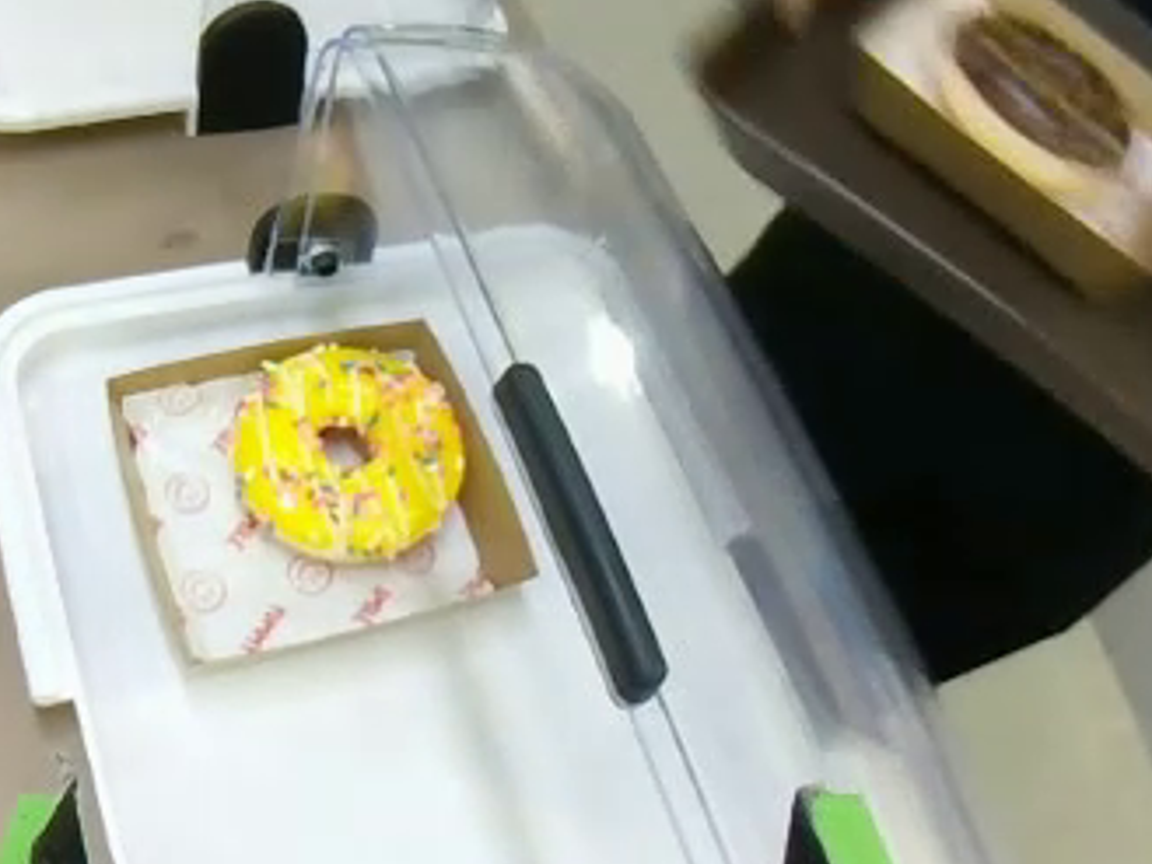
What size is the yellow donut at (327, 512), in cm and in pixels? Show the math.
Actual size ≈ 9.3 cm
Edges: (232, 451), (463, 451)
Apparent size = 463 − 232 = 231 px
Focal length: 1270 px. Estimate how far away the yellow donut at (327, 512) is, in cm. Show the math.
Distance = focal length × actual size ÷ apparent size = 1270 × 9.3 ÷ 231 = 51.1 cm
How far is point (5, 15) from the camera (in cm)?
63.1
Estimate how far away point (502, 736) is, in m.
0.485
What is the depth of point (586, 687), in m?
0.502
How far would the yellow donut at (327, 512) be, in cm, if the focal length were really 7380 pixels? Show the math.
Distance = focal length × actual size ÷ apparent size = 7380 × 9.3 ÷ 231 = 297.1 cm
